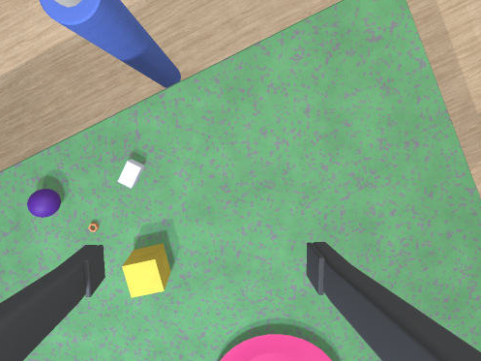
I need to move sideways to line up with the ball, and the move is 24 centimeters to the left.
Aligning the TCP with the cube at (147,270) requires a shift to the left.
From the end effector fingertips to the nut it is 34 centimeters.
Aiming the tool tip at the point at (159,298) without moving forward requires 9 centimeters to the left and 21 centimeters down.
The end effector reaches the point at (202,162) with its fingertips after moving 1 centimeter to the left, 1 centimeter up and 27 centimeters forward.
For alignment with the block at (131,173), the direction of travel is left.
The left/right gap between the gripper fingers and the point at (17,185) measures 31 centimeters to the left.
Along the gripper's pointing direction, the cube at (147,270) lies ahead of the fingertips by 22 centimeters.
